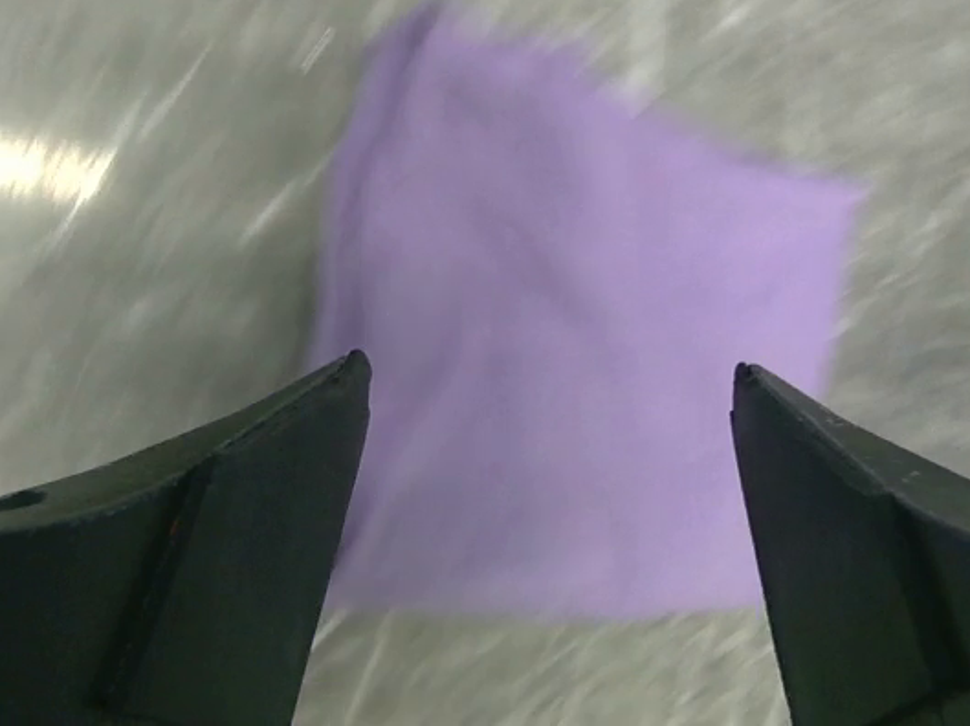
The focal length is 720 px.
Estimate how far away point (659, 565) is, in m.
0.313
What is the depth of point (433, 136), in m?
0.269
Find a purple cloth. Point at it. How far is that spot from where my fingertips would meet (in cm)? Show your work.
Where the fingertips would meet: at (548, 376), depth ≈ 14.9 cm
Purple cloth: at (556, 272), depth ≈ 30.4 cm
Forward = object depth - fingertip depth = 30.4 - 14.9 = 15.5 cm
Right of the fingertips ≈ -0.3 cm
Down from the fingertips ≈ -2.5 cm
Total distance = √(forward² + right² + down²) = √(15.5² + (-0.3)² + (-2.5)²) = 15.7 cm
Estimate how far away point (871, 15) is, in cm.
41.6
